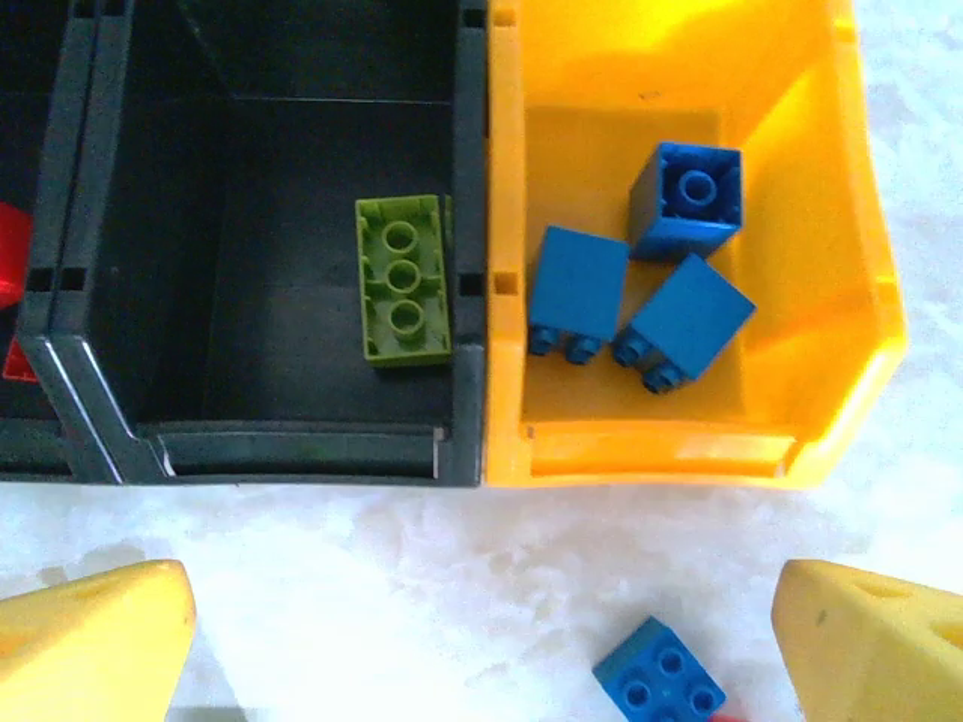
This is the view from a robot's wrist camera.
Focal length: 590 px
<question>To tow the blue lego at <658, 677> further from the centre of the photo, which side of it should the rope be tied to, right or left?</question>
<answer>right</answer>
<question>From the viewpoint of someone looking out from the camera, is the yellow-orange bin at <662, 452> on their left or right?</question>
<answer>right</answer>
